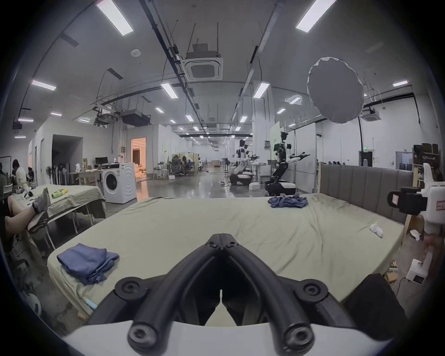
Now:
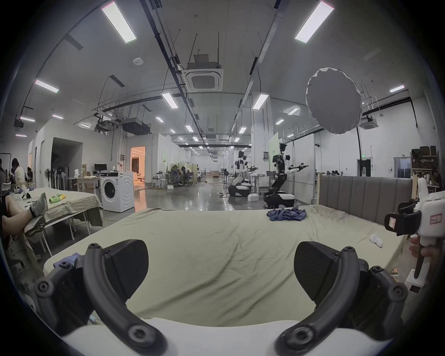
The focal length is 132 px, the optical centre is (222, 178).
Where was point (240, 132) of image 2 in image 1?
[241, 121]
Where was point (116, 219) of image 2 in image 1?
[118, 210]
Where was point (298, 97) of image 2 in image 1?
[300, 86]
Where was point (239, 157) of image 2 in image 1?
[240, 146]
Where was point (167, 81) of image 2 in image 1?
[166, 71]
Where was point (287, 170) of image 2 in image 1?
[288, 159]
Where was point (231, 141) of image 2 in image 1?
[232, 130]
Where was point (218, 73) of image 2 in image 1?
[218, 62]
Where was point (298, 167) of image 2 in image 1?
[300, 156]
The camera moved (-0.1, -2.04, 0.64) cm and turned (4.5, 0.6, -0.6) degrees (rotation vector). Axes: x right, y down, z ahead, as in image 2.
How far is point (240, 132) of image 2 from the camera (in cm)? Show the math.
Same point in image 1: (241, 121)
Lens distortion: small
Corrected for the turn = (241, 121) rotated by (-4.5, -0.6, 0.6) degrees = (240, 133)
Shift in y = 133 - 132 = 1 px, too small to triangulate
Depth by eye: about 774.5 cm
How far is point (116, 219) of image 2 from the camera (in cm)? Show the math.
Same point in image 1: (118, 210)
Lens distortion: too large to triangulate
Depth by eye: about 173.1 cm
